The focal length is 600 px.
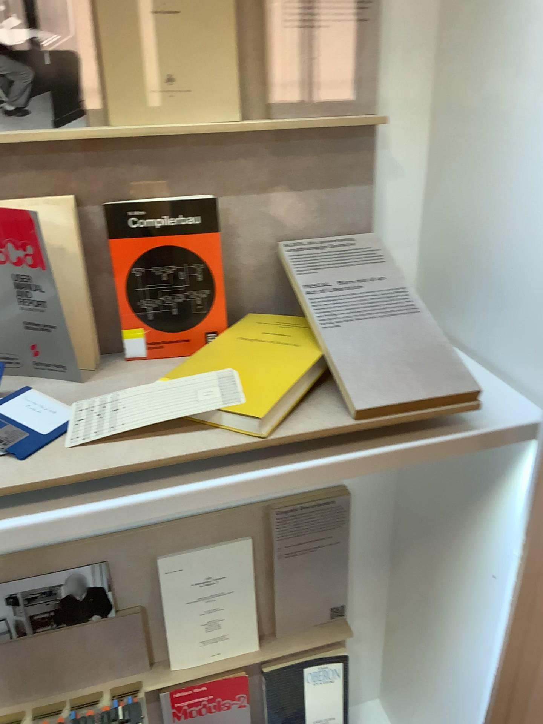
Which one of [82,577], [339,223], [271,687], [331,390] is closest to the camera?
[331,390]

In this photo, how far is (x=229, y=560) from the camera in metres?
1.09

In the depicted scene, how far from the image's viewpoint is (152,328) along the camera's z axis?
802 millimetres

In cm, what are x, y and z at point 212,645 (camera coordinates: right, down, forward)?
(-11, 55, 113)

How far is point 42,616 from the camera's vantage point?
3.36 feet

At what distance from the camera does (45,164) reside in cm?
73

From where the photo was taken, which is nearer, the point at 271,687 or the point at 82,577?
the point at 82,577

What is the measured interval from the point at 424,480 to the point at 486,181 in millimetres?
513

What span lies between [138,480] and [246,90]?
484mm

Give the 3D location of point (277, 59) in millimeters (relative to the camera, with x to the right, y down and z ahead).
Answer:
(9, -371, 757)

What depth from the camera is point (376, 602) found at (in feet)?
4.24

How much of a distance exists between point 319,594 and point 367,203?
2.47 feet

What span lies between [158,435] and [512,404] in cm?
42

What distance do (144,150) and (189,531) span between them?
2.12 feet

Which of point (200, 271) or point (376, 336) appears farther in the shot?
point (200, 271)

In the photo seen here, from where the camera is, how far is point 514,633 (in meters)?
0.82

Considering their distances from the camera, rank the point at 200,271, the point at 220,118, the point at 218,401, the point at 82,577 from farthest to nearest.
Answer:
1. the point at 82,577
2. the point at 200,271
3. the point at 220,118
4. the point at 218,401

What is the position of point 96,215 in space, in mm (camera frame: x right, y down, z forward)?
(-219, -175, 756)

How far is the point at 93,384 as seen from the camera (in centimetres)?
75

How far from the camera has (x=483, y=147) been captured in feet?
2.51

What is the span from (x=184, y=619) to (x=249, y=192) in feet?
2.55

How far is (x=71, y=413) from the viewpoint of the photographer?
0.65 meters

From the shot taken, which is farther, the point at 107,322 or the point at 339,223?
the point at 339,223
